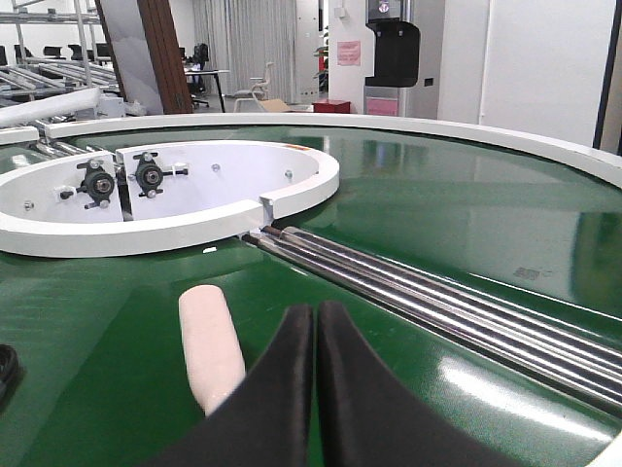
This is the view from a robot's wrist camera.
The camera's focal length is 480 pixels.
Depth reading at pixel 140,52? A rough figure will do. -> 2038 mm
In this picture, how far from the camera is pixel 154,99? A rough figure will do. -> 2109 mm
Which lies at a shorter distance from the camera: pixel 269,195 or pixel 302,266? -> pixel 302,266
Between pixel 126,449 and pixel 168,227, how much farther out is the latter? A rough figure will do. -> 297 mm
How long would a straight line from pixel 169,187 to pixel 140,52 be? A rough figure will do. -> 1155 mm
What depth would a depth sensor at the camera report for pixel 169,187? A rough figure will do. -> 1142 mm
